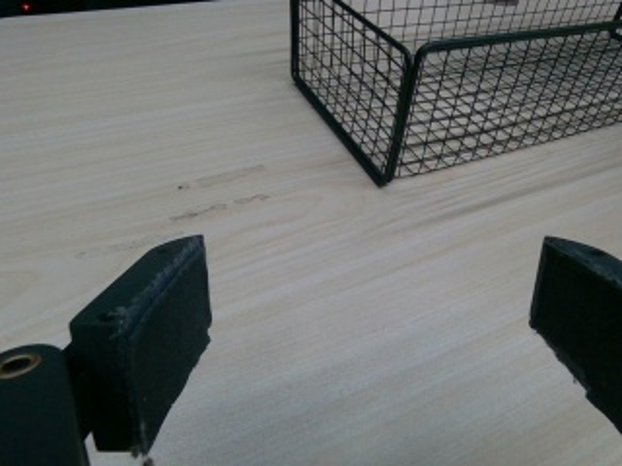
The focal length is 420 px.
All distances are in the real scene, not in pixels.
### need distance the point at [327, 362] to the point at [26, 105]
about 11.3 inches

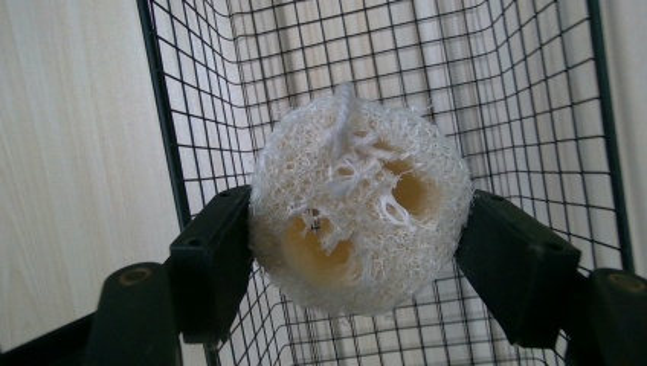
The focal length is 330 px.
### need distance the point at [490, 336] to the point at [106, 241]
about 9.5 inches

